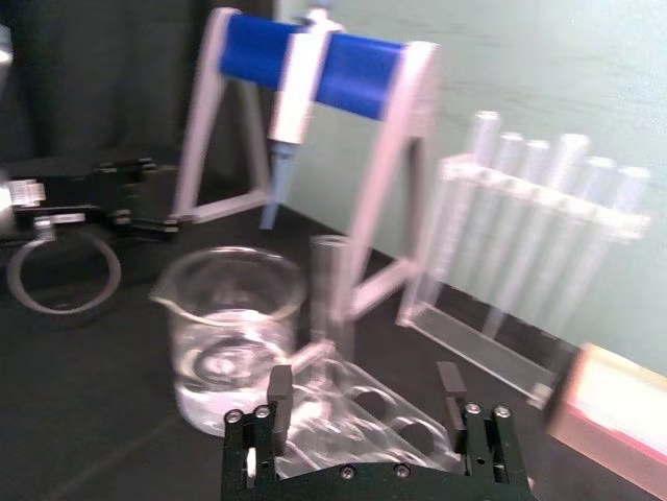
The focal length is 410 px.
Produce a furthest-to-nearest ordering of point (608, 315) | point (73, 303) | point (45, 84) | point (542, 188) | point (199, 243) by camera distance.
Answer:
point (608, 315), point (45, 84), point (199, 243), point (73, 303), point (542, 188)

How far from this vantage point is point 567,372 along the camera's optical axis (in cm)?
42.5

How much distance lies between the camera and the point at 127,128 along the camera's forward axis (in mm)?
794

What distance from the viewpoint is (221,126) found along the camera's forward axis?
0.95 metres

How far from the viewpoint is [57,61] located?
669 millimetres

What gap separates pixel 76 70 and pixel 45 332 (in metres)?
0.52

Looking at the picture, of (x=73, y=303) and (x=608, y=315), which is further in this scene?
(x=608, y=315)

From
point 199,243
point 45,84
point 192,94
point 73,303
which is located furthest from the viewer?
point 192,94

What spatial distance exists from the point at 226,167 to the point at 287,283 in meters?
0.78

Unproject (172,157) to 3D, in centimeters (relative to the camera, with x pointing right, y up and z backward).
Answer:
(-30.7, 18.0, -78.3)

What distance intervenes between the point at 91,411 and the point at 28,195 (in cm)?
18.9

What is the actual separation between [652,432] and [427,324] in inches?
8.34

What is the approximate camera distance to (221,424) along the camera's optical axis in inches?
12.15

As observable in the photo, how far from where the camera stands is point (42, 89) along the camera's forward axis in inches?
26.50

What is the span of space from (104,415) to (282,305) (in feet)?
0.54

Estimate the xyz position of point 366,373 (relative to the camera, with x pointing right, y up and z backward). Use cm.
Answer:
(3.2, -11.6, -39.1)

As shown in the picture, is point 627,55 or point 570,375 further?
point 627,55

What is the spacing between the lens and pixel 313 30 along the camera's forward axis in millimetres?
387

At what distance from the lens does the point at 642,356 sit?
717 millimetres

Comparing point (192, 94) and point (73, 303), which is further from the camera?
point (192, 94)

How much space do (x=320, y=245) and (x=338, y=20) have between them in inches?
20.06

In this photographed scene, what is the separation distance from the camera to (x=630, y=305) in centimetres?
69.7

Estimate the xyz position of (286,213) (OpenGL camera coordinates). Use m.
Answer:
(-0.076, 0.061, -0.667)
